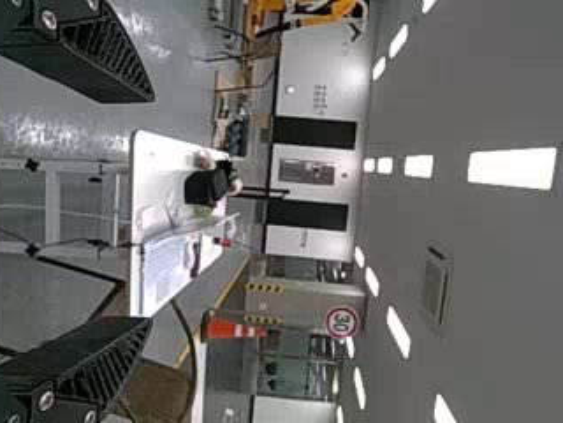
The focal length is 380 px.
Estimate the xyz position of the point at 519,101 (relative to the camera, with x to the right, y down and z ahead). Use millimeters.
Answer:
(1782, -823, 2766)

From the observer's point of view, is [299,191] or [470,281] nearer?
[470,281]

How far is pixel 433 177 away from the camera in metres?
4.491

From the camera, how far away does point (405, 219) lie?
18.078 ft

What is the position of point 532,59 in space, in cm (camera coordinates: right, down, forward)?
(180.5, -109.8, 265.6)

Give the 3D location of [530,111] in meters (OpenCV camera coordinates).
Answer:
(1.766, -0.707, 2.622)

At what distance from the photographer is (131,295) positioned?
3.670 ft

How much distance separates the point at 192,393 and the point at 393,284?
469.6cm

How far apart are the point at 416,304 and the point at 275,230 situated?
5.223m

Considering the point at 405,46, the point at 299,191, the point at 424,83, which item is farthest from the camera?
the point at 299,191

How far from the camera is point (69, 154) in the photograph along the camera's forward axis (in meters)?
1.960

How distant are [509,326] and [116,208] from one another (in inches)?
109.55

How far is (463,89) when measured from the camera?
149.97 inches

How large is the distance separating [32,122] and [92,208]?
2.063 ft

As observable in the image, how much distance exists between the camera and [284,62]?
923.9 centimetres

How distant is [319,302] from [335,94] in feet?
16.463

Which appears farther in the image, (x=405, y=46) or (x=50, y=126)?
(x=405, y=46)

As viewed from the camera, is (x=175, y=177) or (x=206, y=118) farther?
(x=206, y=118)

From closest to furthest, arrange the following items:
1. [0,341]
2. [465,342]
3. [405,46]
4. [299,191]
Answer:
[0,341] → [465,342] → [405,46] → [299,191]

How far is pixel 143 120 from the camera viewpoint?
2.772 m

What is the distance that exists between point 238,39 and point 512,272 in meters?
4.516

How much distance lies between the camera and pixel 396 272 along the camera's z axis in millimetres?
5724

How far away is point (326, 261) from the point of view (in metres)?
9.656
